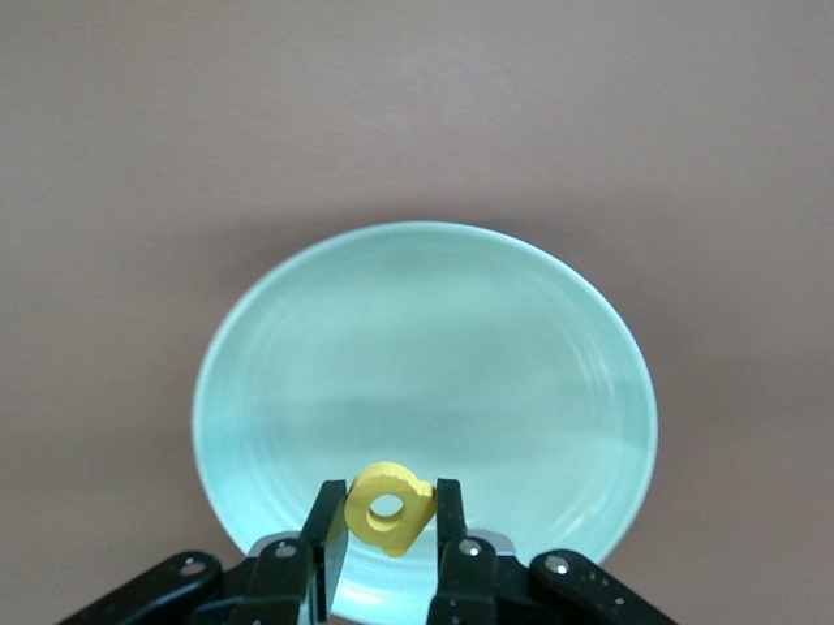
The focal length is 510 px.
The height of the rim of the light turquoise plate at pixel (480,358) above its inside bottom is 22 millimeters.
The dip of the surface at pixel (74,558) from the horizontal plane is 0 deg.
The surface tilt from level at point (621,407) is 36 deg.
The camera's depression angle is 74 deg.
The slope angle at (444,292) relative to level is 12 deg.
